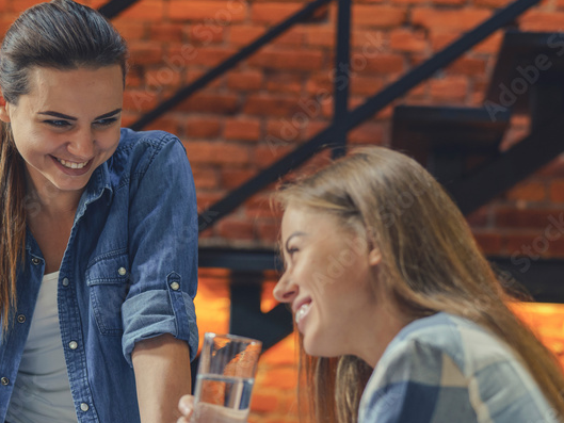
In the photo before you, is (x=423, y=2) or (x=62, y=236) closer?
(x=62, y=236)

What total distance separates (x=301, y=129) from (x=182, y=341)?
1890 mm

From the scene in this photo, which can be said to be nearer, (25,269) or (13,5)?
(25,269)

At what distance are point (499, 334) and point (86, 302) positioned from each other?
62 centimetres

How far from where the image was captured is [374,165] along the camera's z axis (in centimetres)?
102

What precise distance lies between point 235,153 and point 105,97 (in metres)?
1.83

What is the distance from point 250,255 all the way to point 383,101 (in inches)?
19.0

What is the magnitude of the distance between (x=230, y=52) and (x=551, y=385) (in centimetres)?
233

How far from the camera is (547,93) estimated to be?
245 centimetres

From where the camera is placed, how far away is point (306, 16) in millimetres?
2414

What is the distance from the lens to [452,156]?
241 cm

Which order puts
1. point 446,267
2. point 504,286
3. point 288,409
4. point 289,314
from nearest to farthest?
point 446,267 < point 504,286 < point 289,314 < point 288,409

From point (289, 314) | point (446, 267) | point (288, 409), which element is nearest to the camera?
point (446, 267)

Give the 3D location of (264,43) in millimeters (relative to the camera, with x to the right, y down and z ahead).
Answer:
(-47, -451, 2434)

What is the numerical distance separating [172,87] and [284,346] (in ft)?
3.17

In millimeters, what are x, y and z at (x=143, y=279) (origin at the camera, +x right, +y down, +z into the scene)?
(-196, 96, 1257)

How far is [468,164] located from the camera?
8.08 ft

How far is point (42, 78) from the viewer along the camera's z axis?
124 cm

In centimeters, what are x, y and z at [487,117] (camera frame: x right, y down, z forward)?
(50, -23, 220)

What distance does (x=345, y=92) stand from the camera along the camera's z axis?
2091 millimetres

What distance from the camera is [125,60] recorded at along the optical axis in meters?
1.31

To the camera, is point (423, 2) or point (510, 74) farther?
point (423, 2)

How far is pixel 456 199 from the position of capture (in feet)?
7.81
